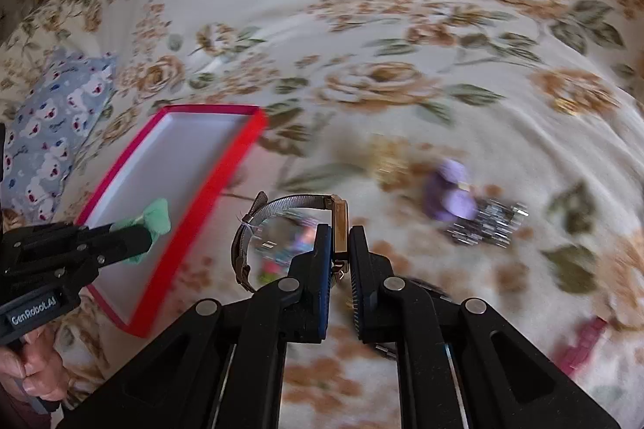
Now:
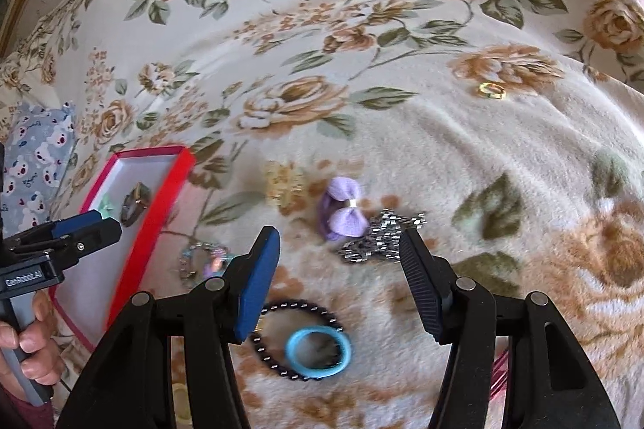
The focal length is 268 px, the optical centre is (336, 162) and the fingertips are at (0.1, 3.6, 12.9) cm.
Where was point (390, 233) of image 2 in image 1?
[495, 218]
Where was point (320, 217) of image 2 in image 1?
[427, 196]
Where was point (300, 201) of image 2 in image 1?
[403, 179]
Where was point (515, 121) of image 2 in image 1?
[587, 138]
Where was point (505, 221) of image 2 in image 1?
[582, 220]
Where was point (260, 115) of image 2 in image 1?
[348, 90]
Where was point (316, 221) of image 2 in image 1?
[422, 200]
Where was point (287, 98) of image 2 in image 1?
[377, 78]
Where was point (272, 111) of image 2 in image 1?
[361, 88]
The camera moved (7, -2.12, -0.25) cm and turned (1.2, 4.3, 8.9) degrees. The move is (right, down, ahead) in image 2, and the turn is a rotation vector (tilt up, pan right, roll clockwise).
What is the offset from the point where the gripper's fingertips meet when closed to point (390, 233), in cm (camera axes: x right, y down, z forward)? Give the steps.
In image 1: (495, 218)
Lens distortion: too large to triangulate
Depth by eye: about 17.5 cm
Right of the camera: about 3.7 cm
Down from the camera: about 4.8 cm
Offset = (right, down, depth) - fingertips = (3.7, 4.8, 17.5) - (0.1, 3.6, 12.9) = (3.6, 1.2, 4.6) cm
Between the fingers? no
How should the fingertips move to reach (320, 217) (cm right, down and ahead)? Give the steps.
In image 1: (427, 196)
Lens distortion: small
Corrected for the turn = (427, 196) rotated by (-1.2, -4.3, -8.9) degrees = (410, 188)
Parallax in x = 410 - 320 = 90 px
Pixels from centre = 410 - 336 = 74 px
Depth = (focal length * move right - pixels from centre * move ahead) / parallax = (268 * 7 - 74 * (-0.25)) / 90 = (1876 - (-18.5)) / 90 = 1894.5 / 90 = 21.1 cm
Right of the camera = (x - centre x) * depth / focal length = (320 - 336) * 21.1 / 268 = -1.3 cm
Down from the camera = (y - centre y) * depth / focal length = (217 - 162) * 21.1 / 268 = 4.3 cm
Offset = (right, down, depth) - fingertips = (-1.3, 4.3, 21.1) - (0.1, 3.6, 12.9) = (-1.4, 0.7, 8.2) cm
Between the fingers? no
